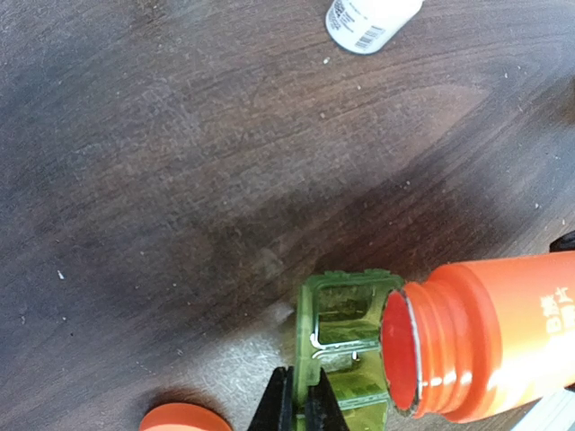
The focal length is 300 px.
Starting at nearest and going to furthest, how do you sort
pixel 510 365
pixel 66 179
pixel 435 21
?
1. pixel 510 365
2. pixel 66 179
3. pixel 435 21

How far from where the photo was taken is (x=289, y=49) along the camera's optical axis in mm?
126

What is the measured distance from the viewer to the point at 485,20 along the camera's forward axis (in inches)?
5.85

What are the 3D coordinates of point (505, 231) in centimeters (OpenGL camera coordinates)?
(12.9, -0.4, -15.6)

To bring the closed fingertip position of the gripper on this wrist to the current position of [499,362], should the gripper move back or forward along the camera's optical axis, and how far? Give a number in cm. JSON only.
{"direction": "back", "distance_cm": 3.6}

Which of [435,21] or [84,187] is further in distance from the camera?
[435,21]

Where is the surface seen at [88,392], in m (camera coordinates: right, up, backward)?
(-0.107, -0.087, -0.114)

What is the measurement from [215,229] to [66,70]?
0.111m

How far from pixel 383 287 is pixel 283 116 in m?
0.083

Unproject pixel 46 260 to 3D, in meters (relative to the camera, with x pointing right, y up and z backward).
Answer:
(-0.117, -0.017, -0.109)

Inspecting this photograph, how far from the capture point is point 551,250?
0.303 ft

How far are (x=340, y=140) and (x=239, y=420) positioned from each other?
146mm

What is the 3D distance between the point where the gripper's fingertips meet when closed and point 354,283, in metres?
0.040

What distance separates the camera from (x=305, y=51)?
0.127 m

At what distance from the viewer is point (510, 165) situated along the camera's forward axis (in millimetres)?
155

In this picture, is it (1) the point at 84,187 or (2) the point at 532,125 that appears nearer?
(1) the point at 84,187

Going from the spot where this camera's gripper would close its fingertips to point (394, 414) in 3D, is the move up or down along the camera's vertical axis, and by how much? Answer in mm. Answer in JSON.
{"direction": "down", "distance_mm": 59}

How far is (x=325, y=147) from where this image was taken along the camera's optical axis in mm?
131

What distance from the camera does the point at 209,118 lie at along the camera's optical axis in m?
0.121

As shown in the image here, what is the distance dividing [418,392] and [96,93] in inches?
6.51

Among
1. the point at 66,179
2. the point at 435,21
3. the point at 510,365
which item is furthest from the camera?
the point at 435,21

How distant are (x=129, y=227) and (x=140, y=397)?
85mm

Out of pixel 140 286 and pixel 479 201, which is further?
pixel 479 201

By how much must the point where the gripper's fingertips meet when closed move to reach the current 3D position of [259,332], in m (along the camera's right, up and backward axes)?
(-0.017, 0.004, -0.037)

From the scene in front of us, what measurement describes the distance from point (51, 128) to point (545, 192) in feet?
0.982

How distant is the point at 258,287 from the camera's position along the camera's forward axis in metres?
0.129

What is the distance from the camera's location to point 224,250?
0.125 meters
